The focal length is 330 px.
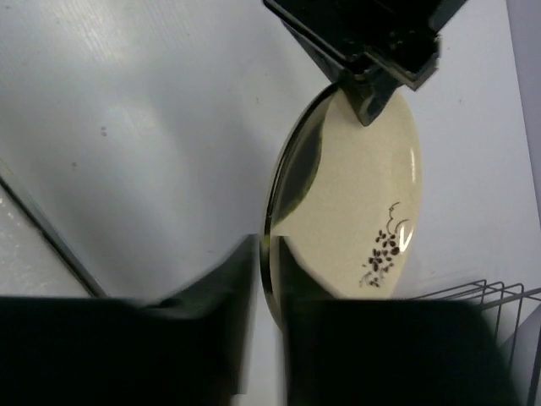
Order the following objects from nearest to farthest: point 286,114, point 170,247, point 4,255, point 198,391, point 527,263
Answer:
point 198,391
point 4,255
point 170,247
point 286,114
point 527,263

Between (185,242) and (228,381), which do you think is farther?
(185,242)

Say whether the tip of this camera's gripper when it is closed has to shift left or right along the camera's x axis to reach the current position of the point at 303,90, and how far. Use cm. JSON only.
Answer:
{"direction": "right", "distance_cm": 3.6}

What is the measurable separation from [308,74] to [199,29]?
133mm

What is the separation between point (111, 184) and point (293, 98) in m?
0.22

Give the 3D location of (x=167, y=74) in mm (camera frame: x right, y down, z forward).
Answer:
(-109, -124, 326)

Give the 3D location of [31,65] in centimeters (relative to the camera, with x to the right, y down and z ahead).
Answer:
(-20.9, -11.4, 27.8)

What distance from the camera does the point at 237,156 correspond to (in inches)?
14.58

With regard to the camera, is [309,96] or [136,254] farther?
[309,96]

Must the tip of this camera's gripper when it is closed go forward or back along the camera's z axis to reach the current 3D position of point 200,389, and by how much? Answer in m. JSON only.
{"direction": "back", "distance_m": 0.085}

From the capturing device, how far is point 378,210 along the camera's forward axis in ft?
0.81

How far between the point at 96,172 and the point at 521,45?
26.00 inches

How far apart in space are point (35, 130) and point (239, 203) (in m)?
0.20

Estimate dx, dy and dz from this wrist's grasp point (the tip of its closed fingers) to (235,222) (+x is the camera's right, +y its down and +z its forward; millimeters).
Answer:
(-43, 6, 233)

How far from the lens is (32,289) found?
0.30 meters

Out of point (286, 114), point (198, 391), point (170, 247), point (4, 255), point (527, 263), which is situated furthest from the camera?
point (527, 263)

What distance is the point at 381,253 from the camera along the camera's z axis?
9.89 inches

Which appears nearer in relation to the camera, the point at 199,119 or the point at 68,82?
the point at 68,82

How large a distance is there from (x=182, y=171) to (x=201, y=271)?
0.12 metres

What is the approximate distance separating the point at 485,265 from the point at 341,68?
633 millimetres

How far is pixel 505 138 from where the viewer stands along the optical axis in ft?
1.90

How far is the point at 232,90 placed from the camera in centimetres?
35.6

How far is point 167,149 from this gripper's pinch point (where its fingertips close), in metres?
0.23

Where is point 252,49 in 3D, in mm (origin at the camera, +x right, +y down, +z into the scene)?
(-28, -164, 358)

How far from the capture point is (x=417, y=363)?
0.03 m

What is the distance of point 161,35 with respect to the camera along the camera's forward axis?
1.042 feet

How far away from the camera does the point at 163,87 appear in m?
0.33
